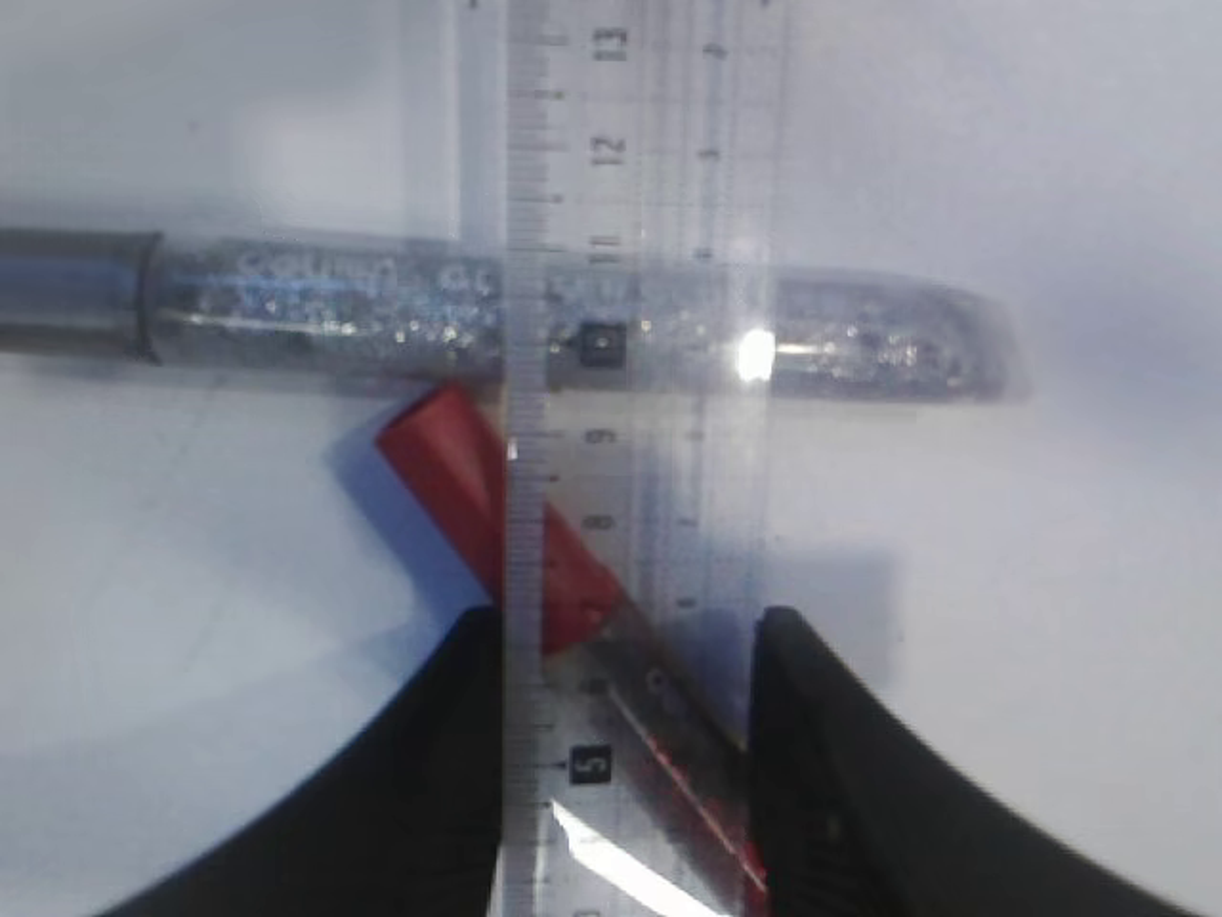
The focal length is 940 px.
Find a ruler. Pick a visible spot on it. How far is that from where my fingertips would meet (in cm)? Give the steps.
Where the fingertips would meet: at (629, 675), depth ≈ 12.0 cm
Ruler: at (642, 106), depth ≈ 10.9 cm
Ahead = object depth − fingertip depth = 10.9 − 12.0 = -1.1 cm
Right of the fingertips ≈ 0.1 cm
Down from the fingertips ≈ -6.9 cm
Total distance = √(ahead² + right² + down²) = √((-1.1)² + 0.1² + (-6.9)²) = 7.0 cm
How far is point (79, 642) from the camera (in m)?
0.116
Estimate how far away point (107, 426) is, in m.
0.110
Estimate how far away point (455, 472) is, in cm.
11.4
